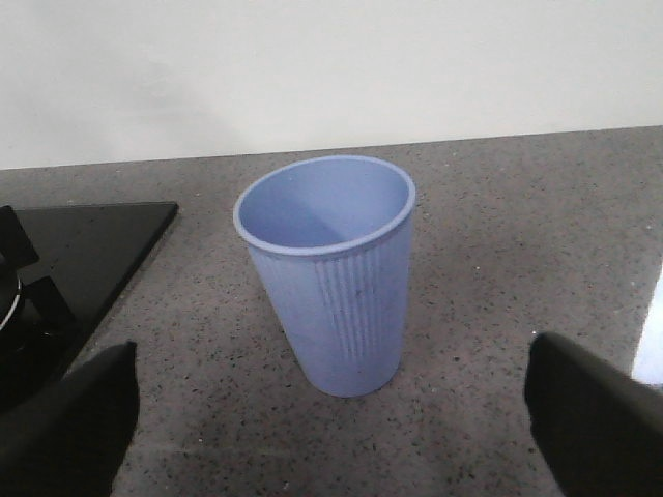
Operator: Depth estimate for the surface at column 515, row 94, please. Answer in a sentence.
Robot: The z-distance from the camera to the surface at column 515, row 94 is 463 mm.
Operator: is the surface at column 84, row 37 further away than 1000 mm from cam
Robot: No.
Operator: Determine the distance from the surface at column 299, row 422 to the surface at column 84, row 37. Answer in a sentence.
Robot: Taking depth into account, the surface at column 299, row 422 and the surface at column 84, row 37 are 423 mm apart.
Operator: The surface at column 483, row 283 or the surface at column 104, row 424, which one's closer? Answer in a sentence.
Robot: When the surface at column 104, row 424 and the surface at column 483, row 283 are compared by distance to the camera, the closer is the surface at column 104, row 424.
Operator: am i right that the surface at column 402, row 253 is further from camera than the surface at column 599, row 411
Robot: Yes.
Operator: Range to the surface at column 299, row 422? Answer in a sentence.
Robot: The distance between the lens and the surface at column 299, row 422 is 257 mm.
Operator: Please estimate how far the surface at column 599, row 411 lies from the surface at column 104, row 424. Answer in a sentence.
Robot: The surface at column 104, row 424 lies at a distance from the surface at column 599, row 411 of about 90 mm.
